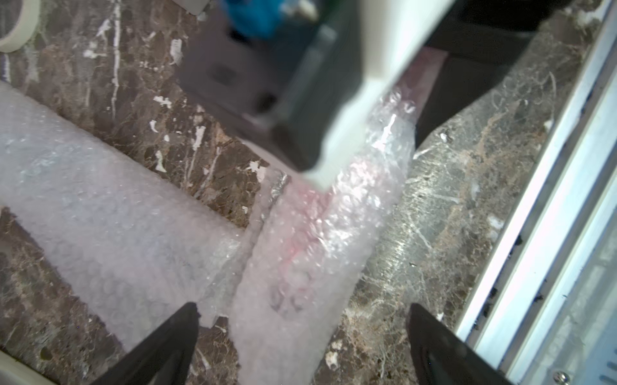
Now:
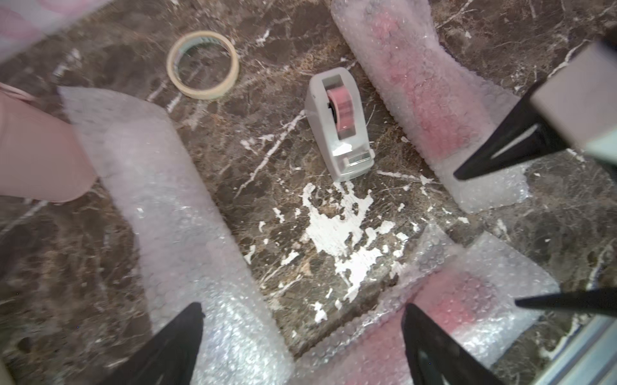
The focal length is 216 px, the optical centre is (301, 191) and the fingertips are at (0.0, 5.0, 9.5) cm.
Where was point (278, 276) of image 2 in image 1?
[198, 164]
